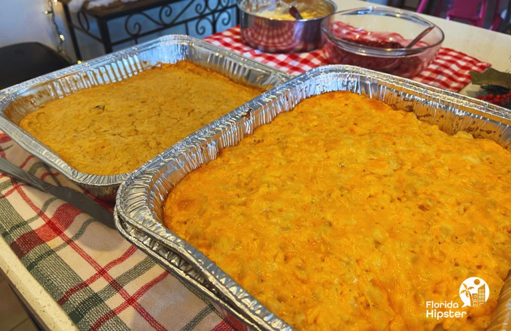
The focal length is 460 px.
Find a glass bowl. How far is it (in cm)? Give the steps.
Pixel: (381, 40)
Endpoints: (322, 33), (440, 46)
Size in pixels = √((440 − 322)² + (46 − 33)²) = 119 px
Real size ≈ 21.8 cm
Depth = focal length × real size ÷ size in pixels = 460 × 21.8 ÷ 119 = 84.3 cm
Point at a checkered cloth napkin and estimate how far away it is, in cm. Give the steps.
Pixel: (300, 63)
Endpoints: (204, 39), (486, 67)
Size in pixels = √((486 − 204)² + (67 − 39)²) = 283 px
Real size ≈ 53.1 cm
Depth = focal length × real size ÷ size in pixels = 460 × 53.1 ÷ 283 = 86.3 cm
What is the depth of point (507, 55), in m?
0.860
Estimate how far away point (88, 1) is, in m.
1.065
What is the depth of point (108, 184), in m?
0.548
